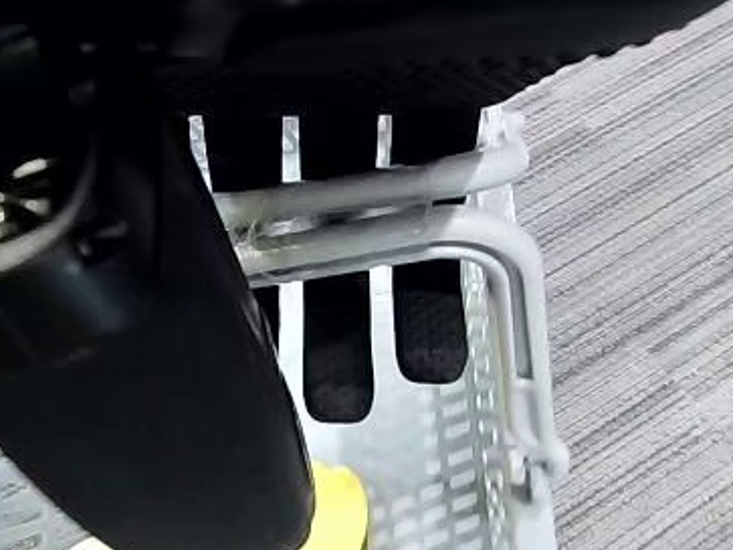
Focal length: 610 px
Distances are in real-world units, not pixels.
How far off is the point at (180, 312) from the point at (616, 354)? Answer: 25.7 in
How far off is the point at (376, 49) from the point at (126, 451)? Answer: 2.0 in
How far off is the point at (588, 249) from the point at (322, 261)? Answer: 24.9 in
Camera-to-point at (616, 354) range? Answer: 25.6 in
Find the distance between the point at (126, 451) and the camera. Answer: 2.6 in
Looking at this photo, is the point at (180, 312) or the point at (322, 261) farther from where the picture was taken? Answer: the point at (322, 261)
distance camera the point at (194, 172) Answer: 2.6 in
